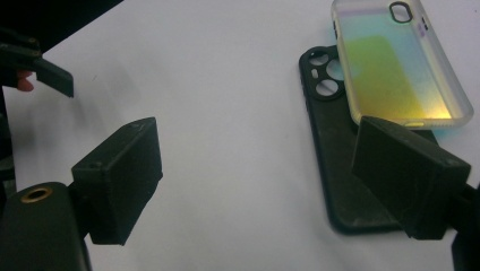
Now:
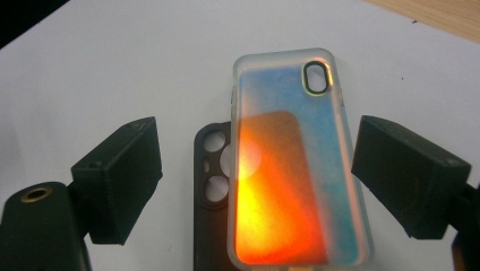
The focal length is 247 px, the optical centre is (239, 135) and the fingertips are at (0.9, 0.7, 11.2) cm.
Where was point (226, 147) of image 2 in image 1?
[331, 61]
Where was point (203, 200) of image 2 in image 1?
[316, 94]
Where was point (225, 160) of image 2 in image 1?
[332, 70]
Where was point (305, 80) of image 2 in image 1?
[391, 14]
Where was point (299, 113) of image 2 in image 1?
[390, 36]
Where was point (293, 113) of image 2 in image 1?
[385, 36]
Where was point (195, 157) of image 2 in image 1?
[303, 69]
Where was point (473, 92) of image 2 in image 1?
out of view
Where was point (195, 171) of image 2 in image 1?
[304, 78]
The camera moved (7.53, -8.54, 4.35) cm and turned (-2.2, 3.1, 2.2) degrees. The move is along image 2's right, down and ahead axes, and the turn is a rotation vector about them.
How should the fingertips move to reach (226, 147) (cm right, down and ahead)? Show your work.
Same point in image 1: (331, 61)
Lens distortion: small
Corrected for the turn = (331, 61) rotated by (2.2, -3.1, -2.2) degrees = (314, 49)
Disparity in y = 49 - 147 = -98 px
Pixels from centre = 49 - 135 = -86 px
Depth = (focal length * move down - pixels from centre * move ahead) / disparity = (247 * (-8.54) - (-86) * 4.35) / (-98) = (-2109.38 - (-374.1)) / (-98) = -1735.28 / (-98) = 17.7 cm
Right of the camera = (x - centre x) * depth / focal length = (226 - 239) * 17.7 / 247 = -0.9 cm
Down from the camera = (y - centre y) * depth / focal length = (147 - 135) * 17.7 / 247 = 0.9 cm
Offset = (right, down, depth) - fingertips = (-0.9, 0.9, 17.7) - (0.9, 0.7, 11.2) = (-1.8, 0.2, 6.5) cm
Is that point where the fingertips would close? no
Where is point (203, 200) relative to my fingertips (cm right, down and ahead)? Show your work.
Same point in image 1: (316, 94)
Lens distortion: small
Corrected for the turn = (316, 94) rotated by (2.2, -3.1, -2.2) degrees = (300, 82)
Disparity in y = 82 - 200 = -118 px
Pixels from centre = 82 - 135 = -53 px
Depth = (focal length * move down - pixels from centre * move ahead) / disparity = (247 * (-8.54) - (-53) * 4.35) / (-118) = (-2109.38 - (-230.55)) / (-118) = -1878.83 / (-118) = 15.9 cm
Right of the camera = (x - centre x) * depth / focal length = (203 - 239) * 15.9 / 247 = -2.3 cm
Down from the camera = (y - centre y) * depth / focal length = (200 - 135) * 15.9 / 247 = 4.2 cm
Offset = (right, down, depth) - fingertips = (-2.3, 4.2, 15.9) - (0.9, 0.7, 11.2) = (-3.2, 3.5, 4.7) cm
Is that point where the fingertips would close? no
